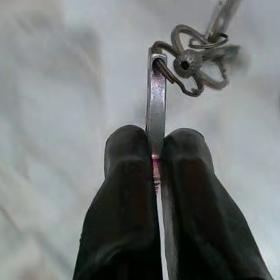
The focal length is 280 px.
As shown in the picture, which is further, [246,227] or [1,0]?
[1,0]

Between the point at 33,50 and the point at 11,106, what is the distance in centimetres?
21.5

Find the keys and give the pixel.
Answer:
[197, 63]

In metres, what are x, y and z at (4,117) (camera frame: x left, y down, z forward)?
(0.489, -0.079, 0.997)

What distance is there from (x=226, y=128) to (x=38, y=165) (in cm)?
63.3

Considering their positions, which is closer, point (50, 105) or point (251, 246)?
point (251, 246)

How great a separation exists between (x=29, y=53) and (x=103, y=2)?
0.997 feet

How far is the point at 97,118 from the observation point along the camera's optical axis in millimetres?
836

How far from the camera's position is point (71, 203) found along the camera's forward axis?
0.908 m

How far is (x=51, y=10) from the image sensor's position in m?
0.868

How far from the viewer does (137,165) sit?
0.247 ft

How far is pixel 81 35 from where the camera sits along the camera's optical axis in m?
0.839

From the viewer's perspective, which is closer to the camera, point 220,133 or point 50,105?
point 220,133

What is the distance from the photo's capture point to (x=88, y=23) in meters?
0.828

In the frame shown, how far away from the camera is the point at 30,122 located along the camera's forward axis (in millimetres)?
945

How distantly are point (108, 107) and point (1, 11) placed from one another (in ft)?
1.774

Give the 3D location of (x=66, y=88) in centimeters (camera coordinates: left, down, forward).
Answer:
(23.0, -16.3, 87.2)

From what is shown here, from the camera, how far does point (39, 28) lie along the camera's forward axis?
2.924ft
